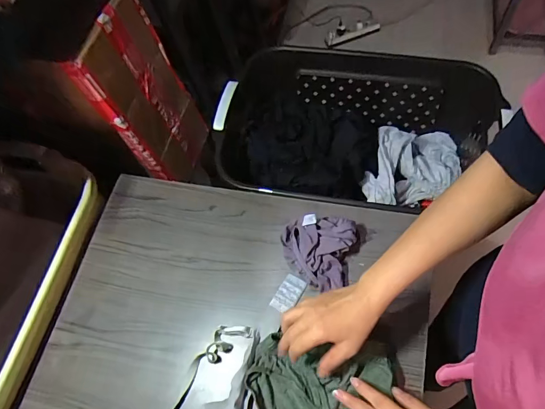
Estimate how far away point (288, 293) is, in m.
0.575
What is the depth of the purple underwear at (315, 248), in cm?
58.7
